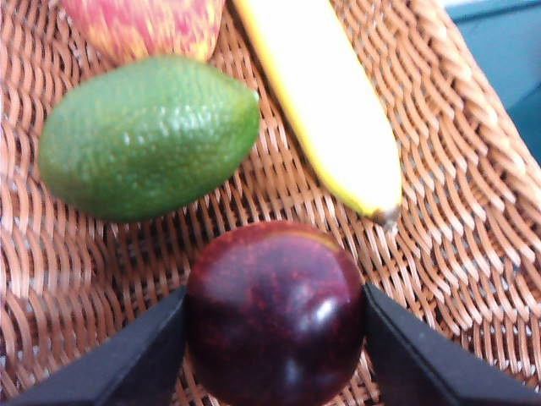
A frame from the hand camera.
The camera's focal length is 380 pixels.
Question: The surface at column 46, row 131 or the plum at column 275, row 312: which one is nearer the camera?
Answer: plum at column 275, row 312

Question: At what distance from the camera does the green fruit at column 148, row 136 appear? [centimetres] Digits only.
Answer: 13.4

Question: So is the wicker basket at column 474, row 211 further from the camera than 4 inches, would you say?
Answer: yes

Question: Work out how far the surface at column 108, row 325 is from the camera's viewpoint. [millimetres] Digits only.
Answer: 153

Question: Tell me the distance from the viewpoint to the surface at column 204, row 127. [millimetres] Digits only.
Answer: 141

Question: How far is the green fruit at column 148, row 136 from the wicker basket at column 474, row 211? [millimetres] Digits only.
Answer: 126

